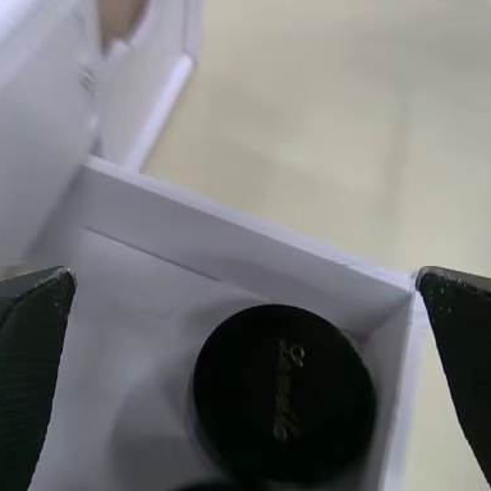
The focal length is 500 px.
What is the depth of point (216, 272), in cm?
18.8
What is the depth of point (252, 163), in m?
0.246
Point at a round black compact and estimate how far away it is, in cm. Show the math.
Location: (284, 404)
Endpoints: (283, 306), (283, 483)
Size in the image = 483 - 306 = 177 px
Physical size ~ 4.9 cm
Distance from the camera = focal length * physical size / size in the image = 500 * 4.9 / 177 = 13.8 cm
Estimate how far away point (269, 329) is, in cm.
14.5
